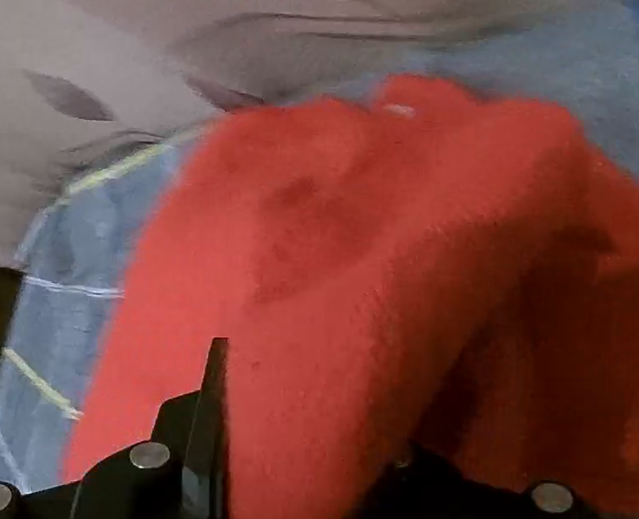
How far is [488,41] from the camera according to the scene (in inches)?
7.64

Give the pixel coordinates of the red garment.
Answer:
[401,256]

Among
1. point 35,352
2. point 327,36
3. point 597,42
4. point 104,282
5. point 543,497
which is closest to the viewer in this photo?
point 543,497

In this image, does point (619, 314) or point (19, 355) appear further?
point (19, 355)

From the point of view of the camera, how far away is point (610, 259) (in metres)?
0.118

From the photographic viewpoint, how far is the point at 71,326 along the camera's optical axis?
0.466 meters

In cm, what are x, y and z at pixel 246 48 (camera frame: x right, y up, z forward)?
(-3.5, 10.4, 24.2)

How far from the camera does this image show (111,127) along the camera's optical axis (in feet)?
1.316

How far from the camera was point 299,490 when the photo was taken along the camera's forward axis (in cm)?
6.9

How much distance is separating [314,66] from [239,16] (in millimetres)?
50

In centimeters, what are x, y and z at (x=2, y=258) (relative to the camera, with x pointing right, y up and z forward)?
(-58.1, -0.6, 83.5)

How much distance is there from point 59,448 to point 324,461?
0.431 m

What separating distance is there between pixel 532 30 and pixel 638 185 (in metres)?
0.085

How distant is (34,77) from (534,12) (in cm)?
32.7

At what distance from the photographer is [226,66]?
0.262m

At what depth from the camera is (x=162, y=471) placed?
74 millimetres

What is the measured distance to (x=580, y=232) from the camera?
0.126m

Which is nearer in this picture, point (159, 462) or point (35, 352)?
point (159, 462)
